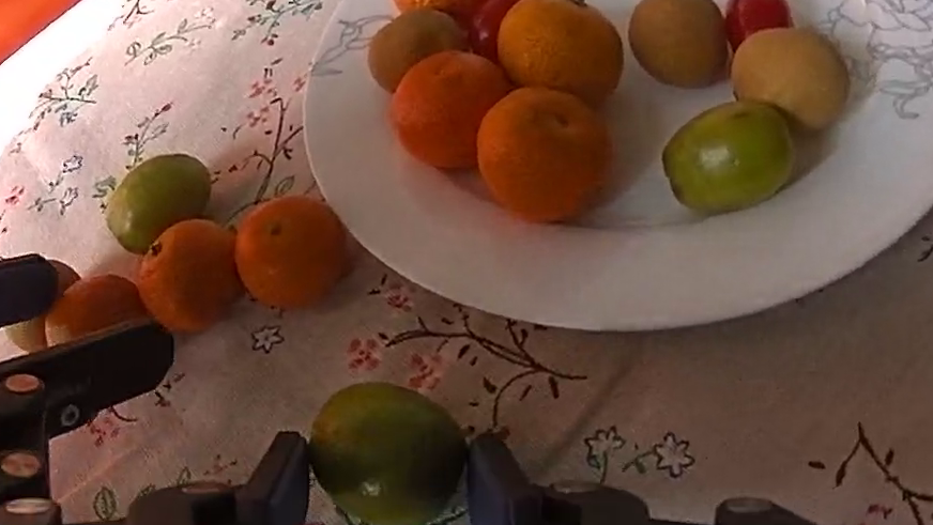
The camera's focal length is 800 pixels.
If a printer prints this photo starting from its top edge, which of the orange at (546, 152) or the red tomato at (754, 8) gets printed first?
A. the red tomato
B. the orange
A. the red tomato
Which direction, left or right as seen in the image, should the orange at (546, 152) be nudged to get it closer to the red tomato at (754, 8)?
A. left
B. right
B. right
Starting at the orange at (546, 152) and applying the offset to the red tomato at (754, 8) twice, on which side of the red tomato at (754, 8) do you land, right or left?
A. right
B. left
A. right
